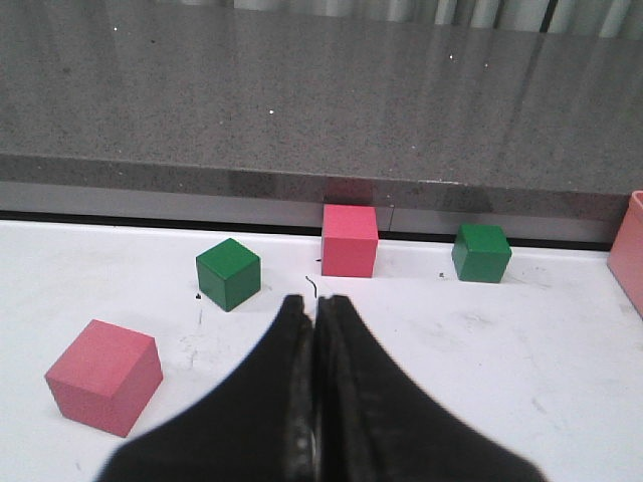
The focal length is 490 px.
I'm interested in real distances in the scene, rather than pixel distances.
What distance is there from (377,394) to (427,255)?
54.5 cm

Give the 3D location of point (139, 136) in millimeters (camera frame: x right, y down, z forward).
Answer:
(-223, -101, 604)

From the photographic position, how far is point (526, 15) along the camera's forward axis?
1072mm

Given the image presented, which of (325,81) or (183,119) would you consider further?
(325,81)

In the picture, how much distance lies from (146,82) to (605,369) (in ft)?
2.245

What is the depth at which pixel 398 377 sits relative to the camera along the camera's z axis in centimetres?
8.5

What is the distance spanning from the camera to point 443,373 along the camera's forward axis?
0.476 metres

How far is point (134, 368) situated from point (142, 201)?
25.9 cm

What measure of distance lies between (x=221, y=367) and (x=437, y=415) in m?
0.424

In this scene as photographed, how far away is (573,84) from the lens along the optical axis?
0.838 m

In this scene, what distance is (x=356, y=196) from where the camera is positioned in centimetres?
58.4

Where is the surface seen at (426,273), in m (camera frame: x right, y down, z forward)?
(0.123, 0.065, 0.583)

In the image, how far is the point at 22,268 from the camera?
1.800 feet

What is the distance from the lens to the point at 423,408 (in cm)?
7.3

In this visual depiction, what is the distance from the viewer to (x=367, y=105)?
2.350ft

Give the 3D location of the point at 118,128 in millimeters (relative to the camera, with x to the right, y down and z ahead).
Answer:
(-254, -112, 616)

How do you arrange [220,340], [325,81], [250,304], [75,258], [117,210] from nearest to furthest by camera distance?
[220,340], [250,304], [75,258], [117,210], [325,81]

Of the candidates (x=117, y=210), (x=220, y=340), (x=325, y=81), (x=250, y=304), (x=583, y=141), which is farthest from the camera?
(x=325, y=81)

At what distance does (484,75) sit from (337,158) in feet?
1.300

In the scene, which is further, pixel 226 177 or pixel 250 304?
pixel 226 177

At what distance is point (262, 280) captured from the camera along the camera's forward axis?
55.6cm

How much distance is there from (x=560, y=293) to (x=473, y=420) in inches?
8.41

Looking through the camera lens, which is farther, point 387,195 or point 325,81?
point 325,81
